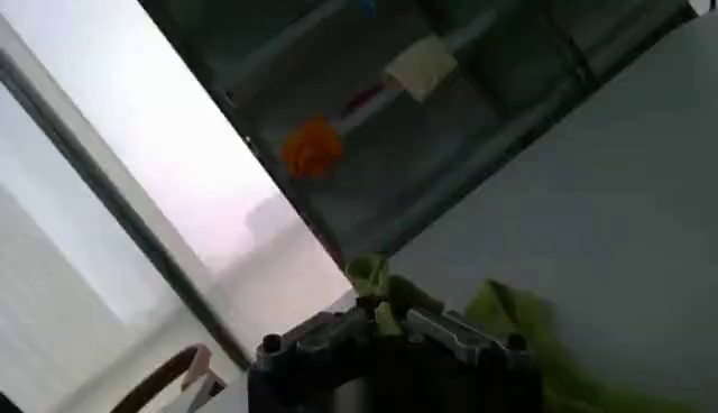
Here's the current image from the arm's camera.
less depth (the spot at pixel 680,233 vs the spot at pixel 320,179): The spot at pixel 680,233.
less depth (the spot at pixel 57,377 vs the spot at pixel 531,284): The spot at pixel 531,284.
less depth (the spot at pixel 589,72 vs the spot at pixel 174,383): The spot at pixel 589,72.
